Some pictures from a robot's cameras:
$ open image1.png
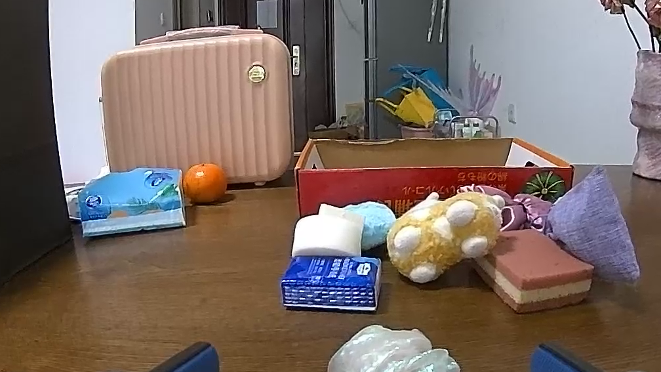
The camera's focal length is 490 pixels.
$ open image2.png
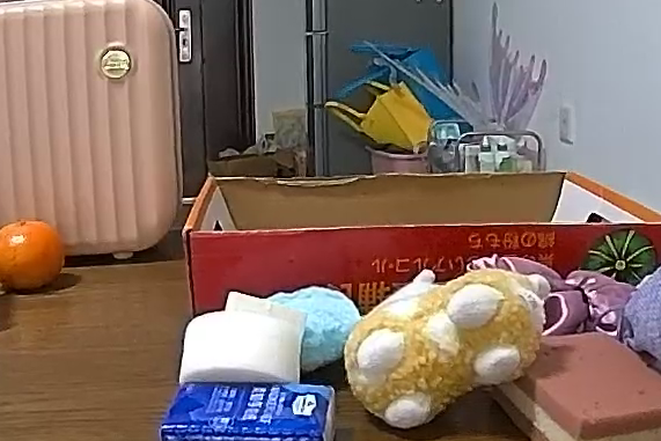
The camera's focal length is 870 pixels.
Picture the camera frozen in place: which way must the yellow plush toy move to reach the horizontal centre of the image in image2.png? Left
